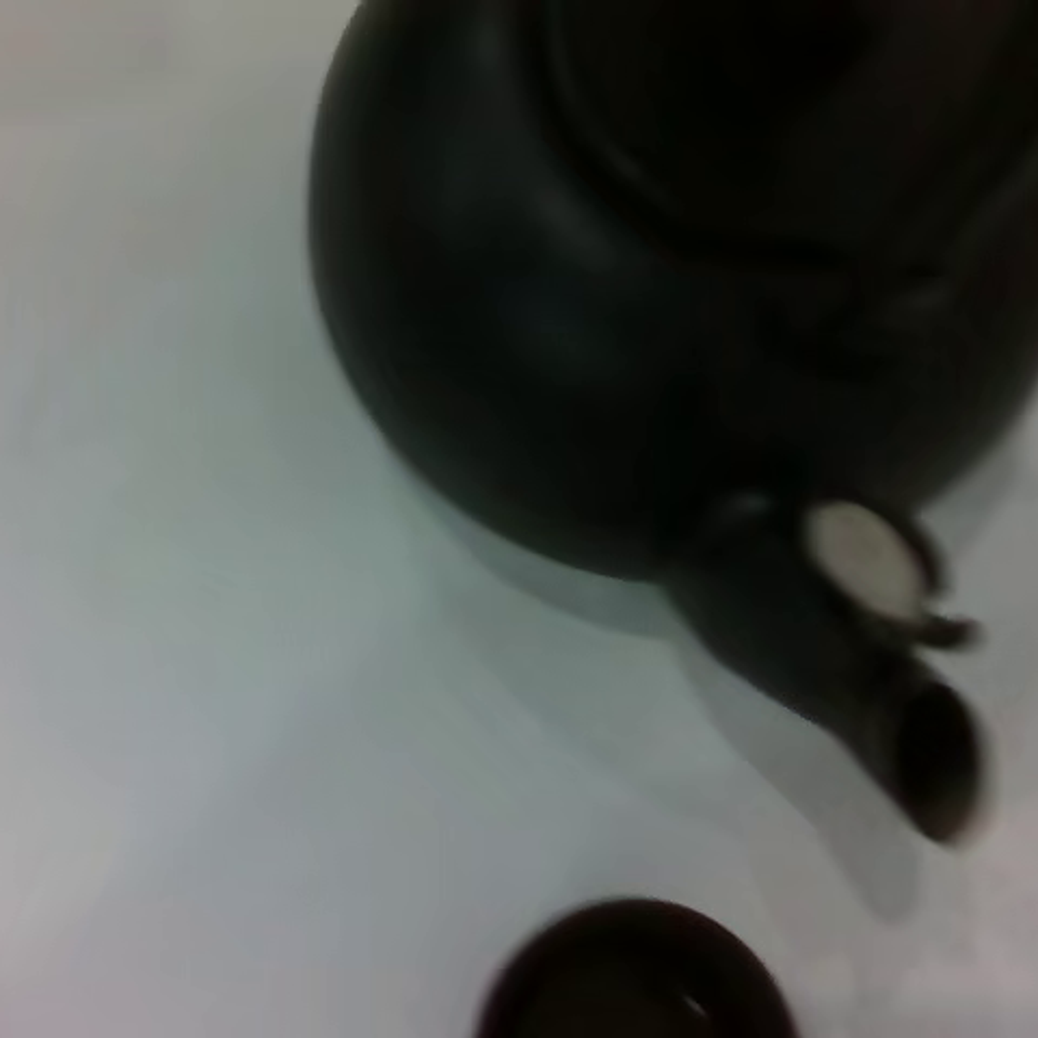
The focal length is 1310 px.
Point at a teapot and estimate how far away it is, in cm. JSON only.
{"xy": [684, 284], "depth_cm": 18.2}
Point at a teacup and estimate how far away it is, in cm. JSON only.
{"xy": [634, 987], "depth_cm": 23.0}
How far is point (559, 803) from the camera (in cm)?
24.7
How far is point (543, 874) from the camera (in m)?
0.242
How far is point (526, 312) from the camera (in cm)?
19.1
